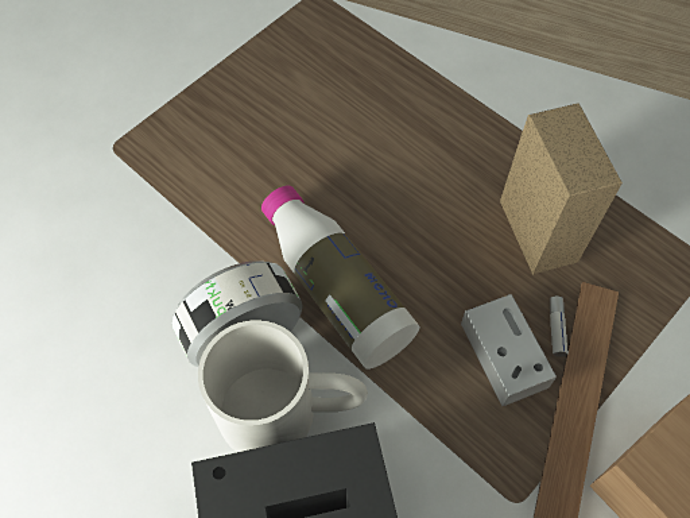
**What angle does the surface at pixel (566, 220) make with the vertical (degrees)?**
about 0°

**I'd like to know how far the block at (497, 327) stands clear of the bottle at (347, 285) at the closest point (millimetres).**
about 36 mm

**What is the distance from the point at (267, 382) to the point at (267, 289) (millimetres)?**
about 84 mm

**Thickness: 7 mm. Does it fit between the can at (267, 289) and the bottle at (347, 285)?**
yes

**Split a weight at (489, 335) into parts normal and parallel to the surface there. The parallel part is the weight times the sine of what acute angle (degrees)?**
about 0°

